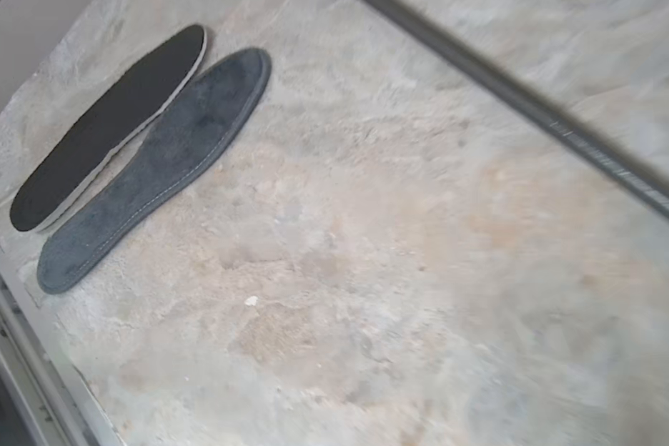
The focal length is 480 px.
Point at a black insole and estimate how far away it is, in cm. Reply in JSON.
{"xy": [152, 80], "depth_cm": 44.7}
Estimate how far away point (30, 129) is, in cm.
51.4
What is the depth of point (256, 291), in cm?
33.6
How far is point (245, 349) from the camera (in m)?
0.325
